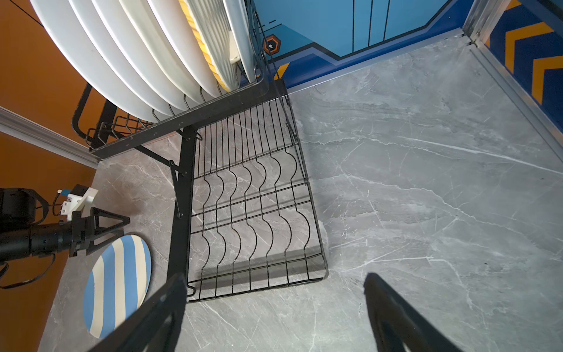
distance from point 222,134 to point 413,264 (centimeters) = 49.6
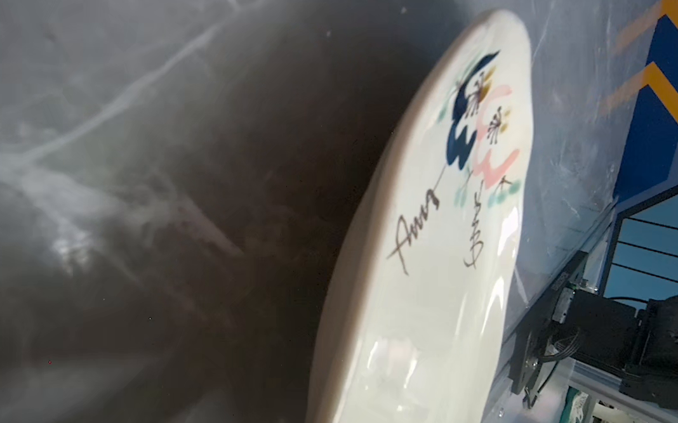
distance from point 597,257 to point 95,17 (centimeters) = 69.7
